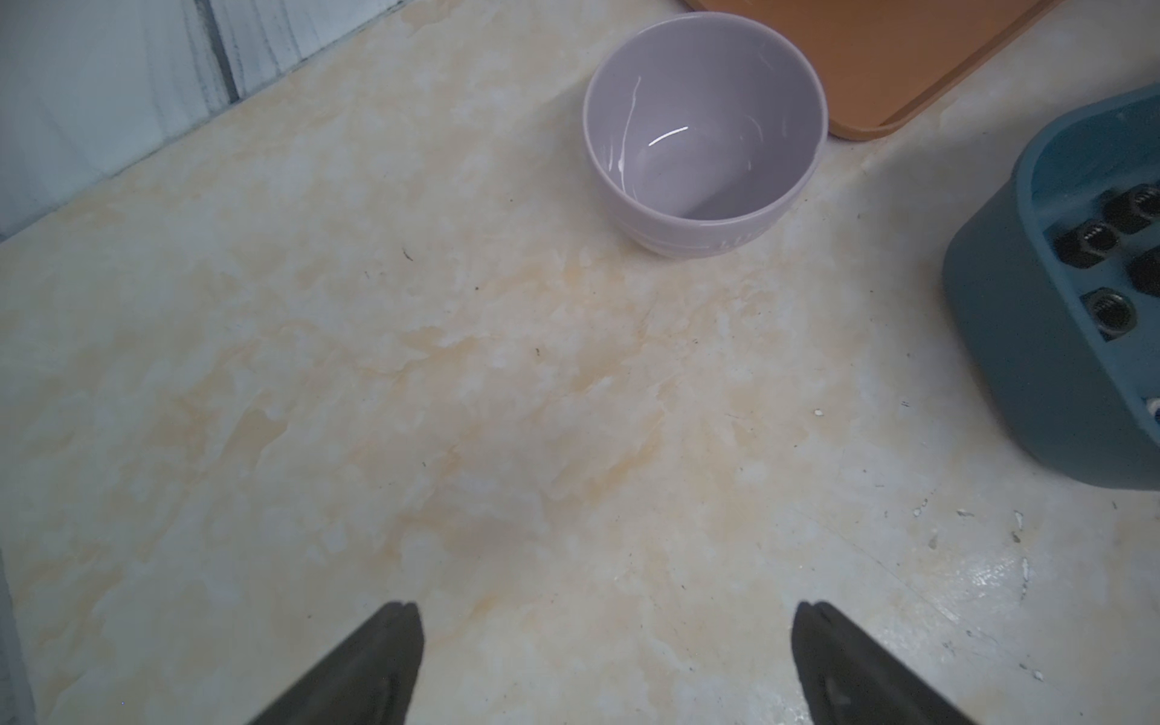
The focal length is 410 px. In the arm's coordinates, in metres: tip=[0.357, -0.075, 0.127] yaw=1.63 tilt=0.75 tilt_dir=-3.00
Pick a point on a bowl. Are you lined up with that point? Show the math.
Bowl: at (703, 132)
Going straight down, the gripper lands at: (610, 557)
Offset right in the image ≈ 0.055 m
Offset up in the image ≈ 0.213 m
Image right, in the arm's axes = (cos(yaw), sin(yaw)) = (cos(1.63), sin(1.63)) = (-0.059, 0.998)
Image up, in the arm's axes = (-sin(yaw), cos(yaw)) = (-0.998, -0.059)
Move = offset right × image right + offset up × image up = 0.055 × (-0.059, 0.998) + 0.213 × (-0.998, -0.059) = (-0.216, 0.042) m
New position = tip + move = (0.357, -0.075) + (-0.216, 0.042) = (0.141, -0.033) m
Distance to move = √((-0.216)² + 0.042²) = 0.220 m
Lined up (within 0.02 m)? 0.220 ≥ 0.02, so no
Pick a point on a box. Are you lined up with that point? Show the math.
Box: at (1016, 377)
Going straight down, the gripper lands at: (610, 557)
Offset right in the image ≈ 0.194 m
Offset up in the image ≈ 0.080 m
Image right, in the arm's axes = (cos(yaw), sin(yaw)) = (cos(1.63), sin(1.63)) = (-0.059, 0.998)
Image up, in the arm's axes = (-sin(yaw), cos(yaw)) = (-0.998, -0.059)
Move = offset right × image right + offset up × image up = 0.194 × (-0.059, 0.998) + 0.080 × (-0.998, -0.059) = (-0.091, 0.189) m
New position = tip + move = (0.357, -0.075) + (-0.091, 0.189) = (0.266, 0.114) m
Distance to move = √((-0.091)² + 0.189²) = 0.210 m
Lined up (within 0.02 m)? 0.210 ≥ 0.02, so no
